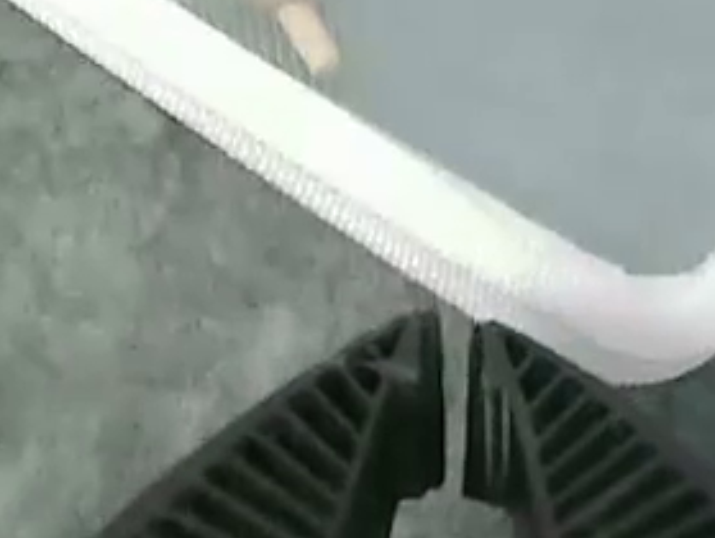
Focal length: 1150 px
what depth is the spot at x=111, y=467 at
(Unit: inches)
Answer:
Close to 6.6 in.
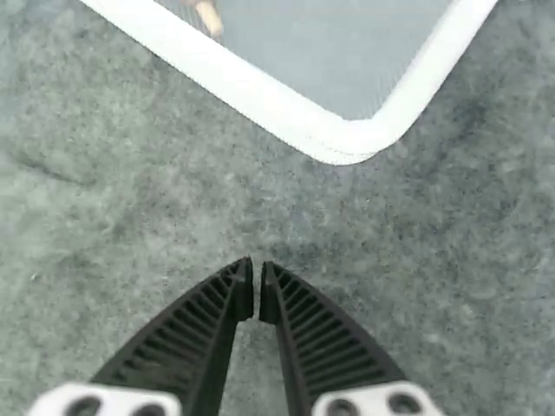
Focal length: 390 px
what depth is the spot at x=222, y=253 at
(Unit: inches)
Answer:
Close to 5.4 in.
